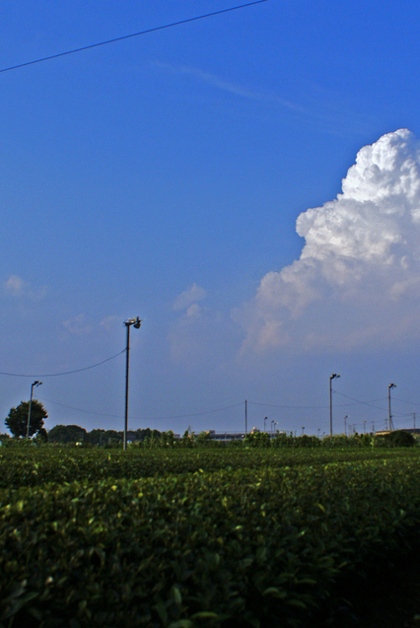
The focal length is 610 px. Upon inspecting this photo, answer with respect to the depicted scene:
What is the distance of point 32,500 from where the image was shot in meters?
4.63

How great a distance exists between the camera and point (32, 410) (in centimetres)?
6217

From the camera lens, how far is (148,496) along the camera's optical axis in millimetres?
4962

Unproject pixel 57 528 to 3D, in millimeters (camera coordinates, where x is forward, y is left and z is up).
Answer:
(3837, 924, -1314)

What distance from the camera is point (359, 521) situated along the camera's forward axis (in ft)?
17.7

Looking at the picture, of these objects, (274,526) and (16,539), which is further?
(274,526)

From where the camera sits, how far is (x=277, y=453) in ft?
68.8

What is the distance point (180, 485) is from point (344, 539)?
167cm

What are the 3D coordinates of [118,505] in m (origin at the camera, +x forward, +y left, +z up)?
(4.64, 0.67, -1.42)

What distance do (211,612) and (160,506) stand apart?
5.15ft

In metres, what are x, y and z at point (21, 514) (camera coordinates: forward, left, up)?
(4.19, 1.25, -1.33)

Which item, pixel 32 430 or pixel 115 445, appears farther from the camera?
pixel 32 430

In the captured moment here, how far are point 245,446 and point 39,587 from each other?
29720 mm

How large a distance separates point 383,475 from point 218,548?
4.91 m

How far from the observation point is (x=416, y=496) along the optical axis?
23.3 feet

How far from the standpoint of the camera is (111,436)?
57.4 meters

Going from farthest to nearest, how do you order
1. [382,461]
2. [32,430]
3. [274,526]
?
[32,430]
[382,461]
[274,526]

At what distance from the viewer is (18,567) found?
10.8ft

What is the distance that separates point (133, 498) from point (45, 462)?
650cm

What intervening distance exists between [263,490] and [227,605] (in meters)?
2.36

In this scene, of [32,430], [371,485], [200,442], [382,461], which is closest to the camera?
[371,485]

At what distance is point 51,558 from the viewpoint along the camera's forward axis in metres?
3.51

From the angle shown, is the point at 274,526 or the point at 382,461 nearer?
the point at 274,526
